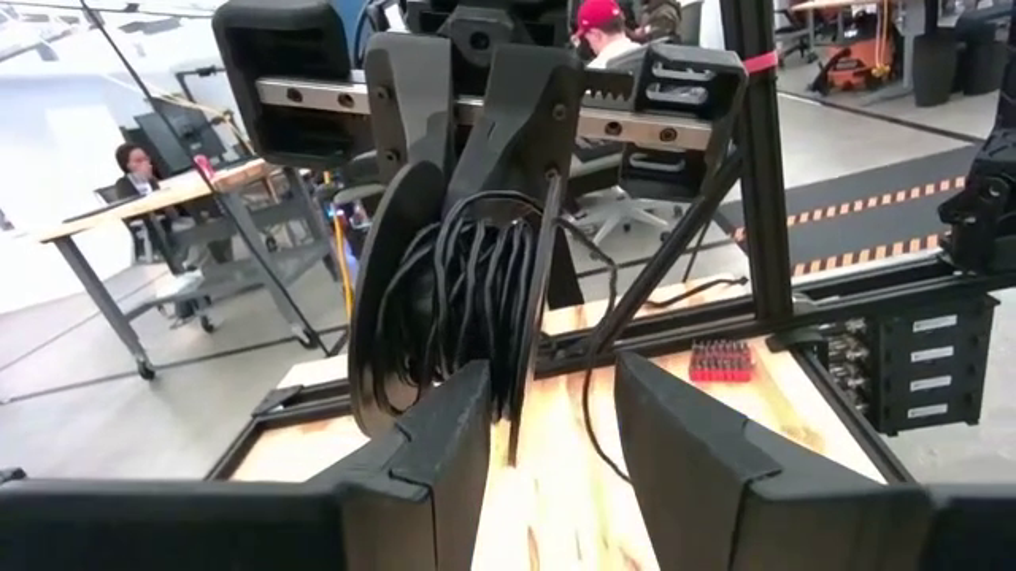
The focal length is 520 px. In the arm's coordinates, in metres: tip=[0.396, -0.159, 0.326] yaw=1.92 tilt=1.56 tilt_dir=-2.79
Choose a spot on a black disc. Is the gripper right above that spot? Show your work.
Black disc: pixel (415, 192)
Going straight down, the gripper lands at: (559, 379)
Gap right in the picture ≈ -0.024 m
Gap up in the picture ≈ 0.029 m
Picture right, in the arm's axes = (cos(yaw), sin(yaw)) = (cos(1.92), sin(1.92)) = (-0.342, 0.940)
Picture up, in the arm's axes = (-sin(yaw), cos(yaw)) = (-0.940, -0.342)
Move = gap right × picture right + gap up × picture up = -0.024 × (-0.342, 0.940) + 0.029 × (-0.940, -0.342) = (-0.019, -0.032) m
New position = tip + move = (0.396, -0.159) + (-0.019, -0.032) = (0.377, -0.191) m
Distance to move = √((-0.019)² + (-0.032)²) = 0.037 m
Lined up (within 0.02 m)? 0.037 ≥ 0.02, so no
